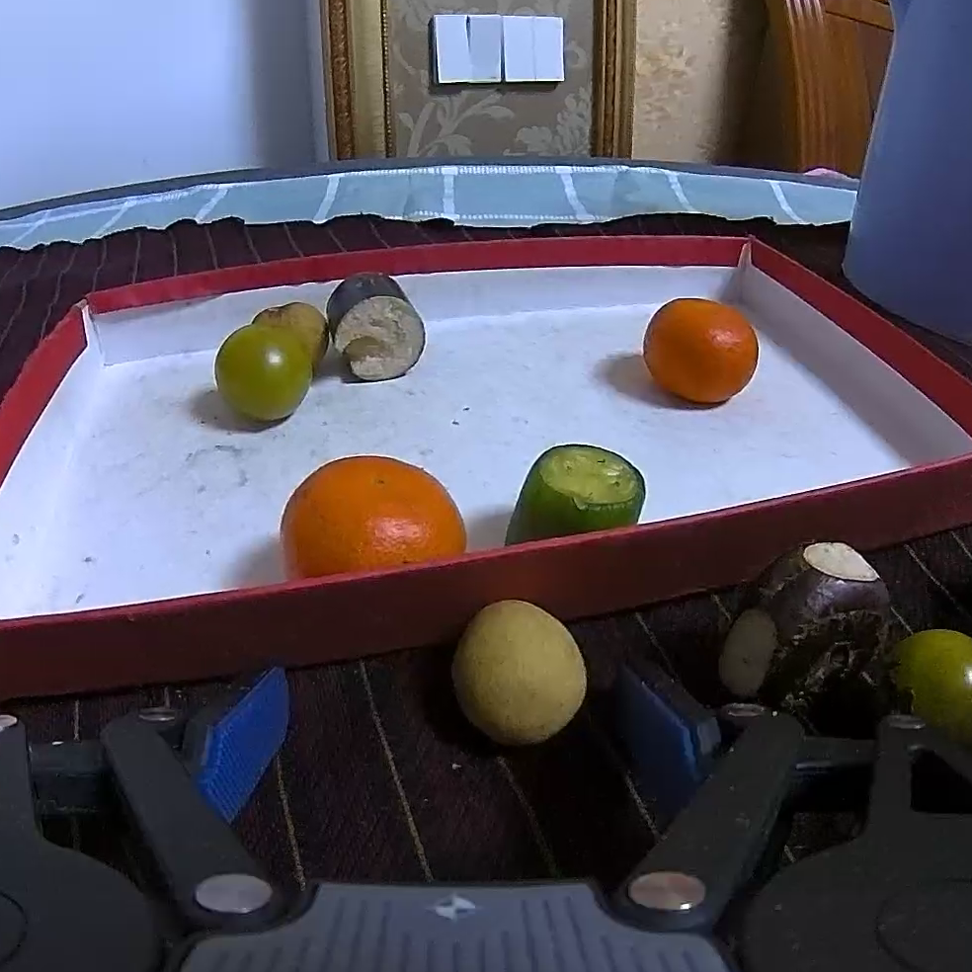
Prompt: The red-walled white tray seen at (105, 538) is the target. Which way does the green fruit seen at (264, 364) have to move in the image to reach it, right or left? Answer in JSON.
Response: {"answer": "left"}

Prompt: Relative to where the small yellow-brown round fruit seen at (517, 659) is in the frame, is the green fruit seen at (264, 364) up or down? Answer in JSON.
Response: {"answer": "up"}

Prompt: Which way, left or right, should the small yellow-brown round fruit seen at (517, 659) be dragged across the image to reach the red-walled white tray seen at (105, 538)? Answer in JSON.
Response: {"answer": "left"}

Prompt: left or right: which way does the green fruit seen at (264, 364) go to reach the wooden headboard seen at (830, 21)? Answer in JSON.
Response: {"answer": "right"}

Prompt: in the picture, is the wooden headboard seen at (830, 21) down or up relative to the green fruit seen at (264, 364)? Answer in JSON.
Response: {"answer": "up"}

